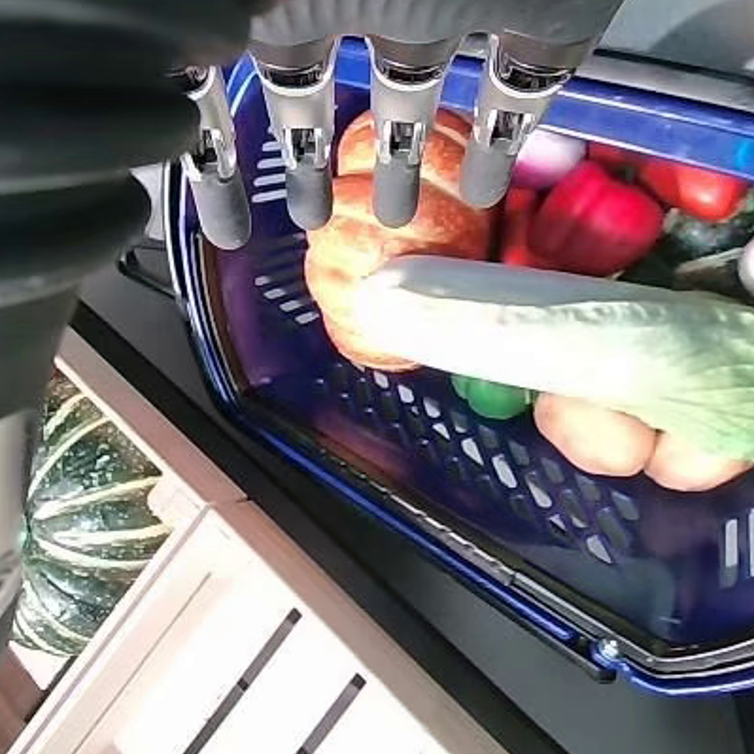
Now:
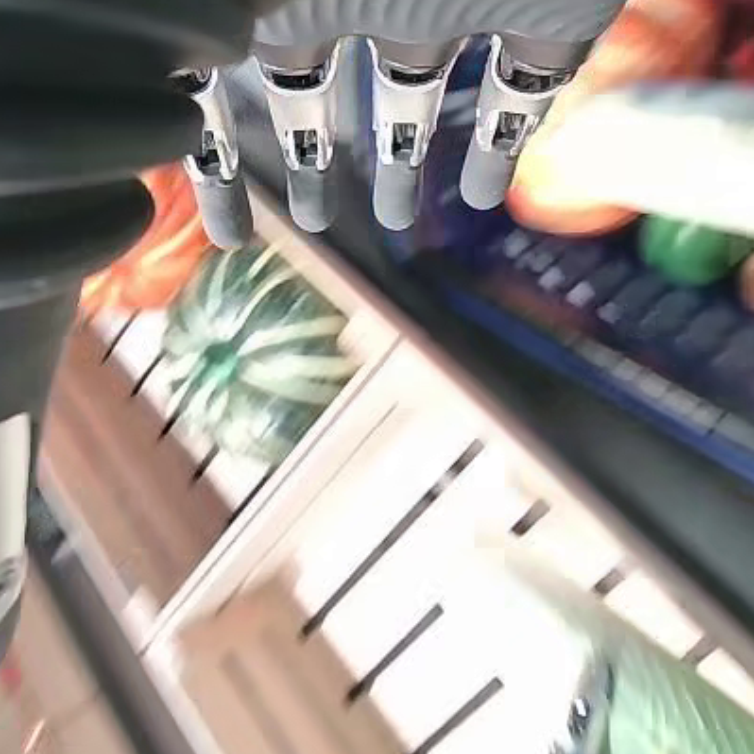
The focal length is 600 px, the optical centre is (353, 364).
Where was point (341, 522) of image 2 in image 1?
[166, 693]
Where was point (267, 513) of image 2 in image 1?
[65, 710]
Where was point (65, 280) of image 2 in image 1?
on the gripper
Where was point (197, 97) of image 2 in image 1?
on the gripper
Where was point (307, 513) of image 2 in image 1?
[121, 693]
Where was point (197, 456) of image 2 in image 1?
out of view
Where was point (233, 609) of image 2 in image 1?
out of view
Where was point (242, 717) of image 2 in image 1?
out of view
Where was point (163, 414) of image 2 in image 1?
out of view
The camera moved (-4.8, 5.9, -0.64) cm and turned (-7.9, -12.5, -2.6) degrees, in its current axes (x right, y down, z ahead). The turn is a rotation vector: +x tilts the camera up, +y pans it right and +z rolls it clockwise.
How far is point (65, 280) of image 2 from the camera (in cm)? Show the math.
Match in image 1: it moves with the camera, so can't triangulate
Depth ≈ 6.5 cm
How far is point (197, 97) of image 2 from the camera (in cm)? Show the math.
Match in image 1: it moves with the camera, so can't triangulate
Depth ≈ 11.3 cm
